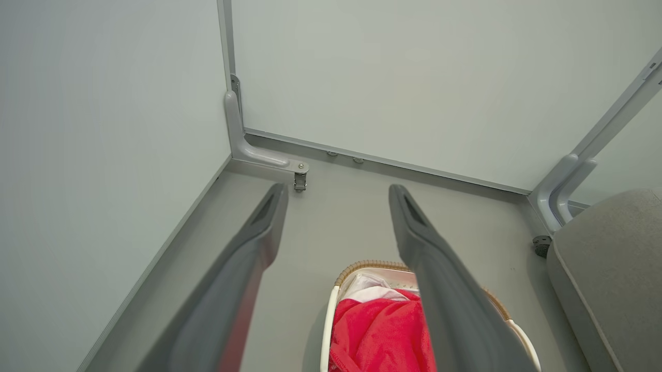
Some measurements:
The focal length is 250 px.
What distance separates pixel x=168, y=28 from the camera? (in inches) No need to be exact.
Roughly 14 in from the viewpoint.
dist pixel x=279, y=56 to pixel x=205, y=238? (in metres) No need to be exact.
Roughly 0.47 m.
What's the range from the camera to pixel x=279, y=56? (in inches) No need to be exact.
Depth: 24 in.
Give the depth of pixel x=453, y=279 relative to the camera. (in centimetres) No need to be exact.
7 cm or so.
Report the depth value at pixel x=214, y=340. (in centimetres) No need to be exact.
It's 5 cm away.
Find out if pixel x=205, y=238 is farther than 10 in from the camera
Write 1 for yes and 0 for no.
1
